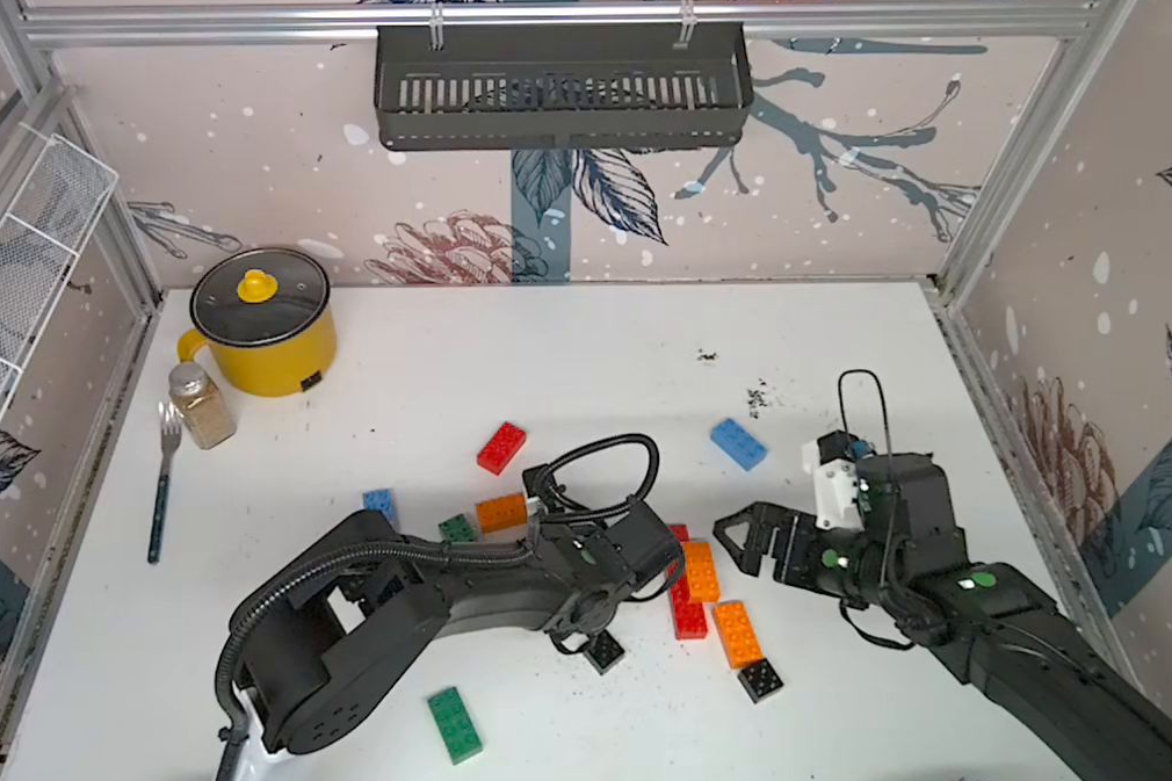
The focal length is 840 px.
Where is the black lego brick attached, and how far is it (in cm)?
(760, 680), 85.1 cm
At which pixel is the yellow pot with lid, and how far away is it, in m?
(263, 313), 1.134 m
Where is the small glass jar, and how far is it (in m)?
(207, 416), 1.016 m
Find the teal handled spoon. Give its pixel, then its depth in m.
(169, 422), 1.071 m
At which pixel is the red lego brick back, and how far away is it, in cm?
(503, 447), 103.2 cm
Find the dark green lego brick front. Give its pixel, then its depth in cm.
(461, 739), 82.2 cm
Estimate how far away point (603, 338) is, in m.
1.160
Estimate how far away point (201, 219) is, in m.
1.189
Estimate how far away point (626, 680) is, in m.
0.872
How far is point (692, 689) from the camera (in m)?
0.866
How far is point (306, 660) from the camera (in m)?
0.502
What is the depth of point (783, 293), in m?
1.250
